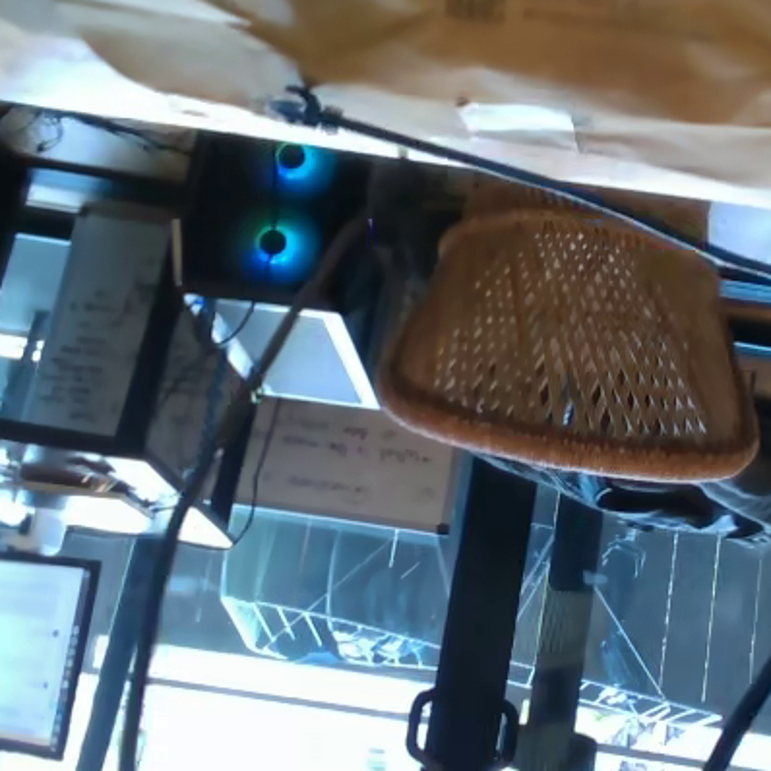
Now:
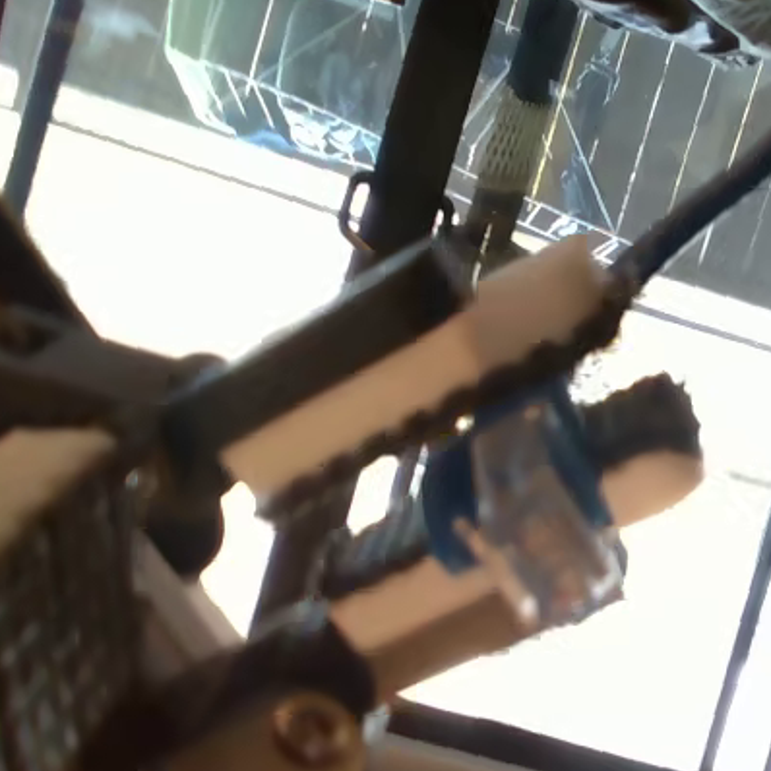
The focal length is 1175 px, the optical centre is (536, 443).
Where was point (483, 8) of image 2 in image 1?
[523, 524]
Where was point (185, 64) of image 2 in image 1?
[238, 607]
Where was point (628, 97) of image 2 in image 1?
[656, 570]
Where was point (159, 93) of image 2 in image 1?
[215, 634]
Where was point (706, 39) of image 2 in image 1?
[730, 527]
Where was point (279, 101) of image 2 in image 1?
[329, 625]
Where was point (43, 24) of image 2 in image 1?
[119, 593]
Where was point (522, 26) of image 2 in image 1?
[553, 526]
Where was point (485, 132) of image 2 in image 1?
[531, 626]
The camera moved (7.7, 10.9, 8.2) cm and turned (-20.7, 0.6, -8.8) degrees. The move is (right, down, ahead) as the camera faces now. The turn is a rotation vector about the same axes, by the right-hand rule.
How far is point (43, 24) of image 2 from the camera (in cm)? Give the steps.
Match in image 1: (119, 593)
Lens distortion: small
With the camera's turn undone = (119, 593) rotated by (20.7, -0.6, 8.8) degrees = (107, 94)
Parallax in y = 94 - 24 = 70 px
Pixels from centre = 94 - 443 = -349 px
Depth = (focal length · move down - pixels from centre · move ahead) / parallax = (1175 · 10.9 - (-349) · 8.2) / 70 = (12807.5 - (-2861.8)) / 70 = 15669.3 / 70 = 223.8 cm
